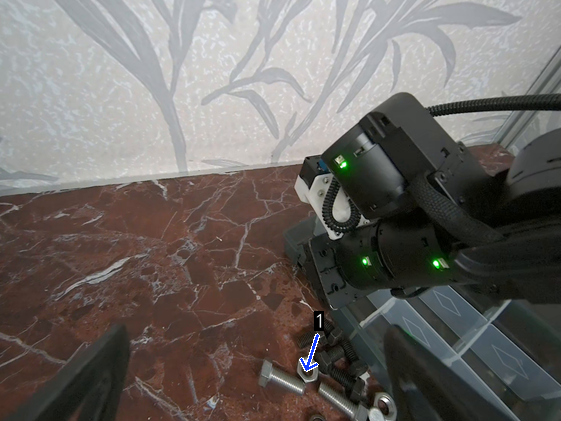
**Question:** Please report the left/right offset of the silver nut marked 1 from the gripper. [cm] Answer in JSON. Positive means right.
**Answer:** {"right_cm": 5.9}

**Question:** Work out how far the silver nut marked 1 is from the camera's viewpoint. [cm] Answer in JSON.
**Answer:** {"value_cm": 29.9}

